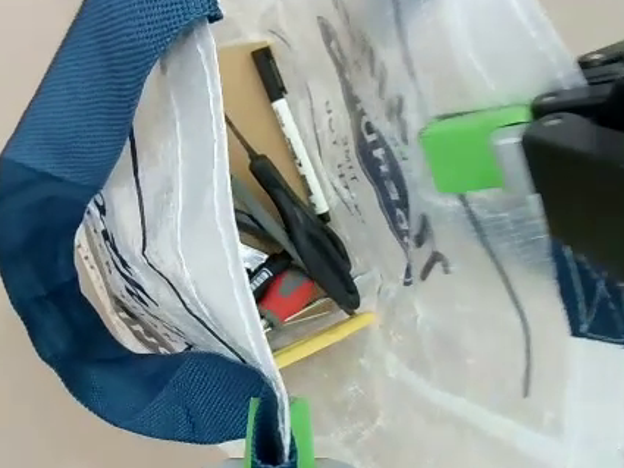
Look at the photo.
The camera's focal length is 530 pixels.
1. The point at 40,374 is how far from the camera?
It's 13.6 inches away.
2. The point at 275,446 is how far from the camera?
It's 4.5 inches away.
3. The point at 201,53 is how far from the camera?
It's 4.4 inches away.
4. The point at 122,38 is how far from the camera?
It's 4.3 inches away.
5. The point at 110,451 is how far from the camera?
It's 14.2 inches away.
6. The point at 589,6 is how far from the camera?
It's 21.9 inches away.
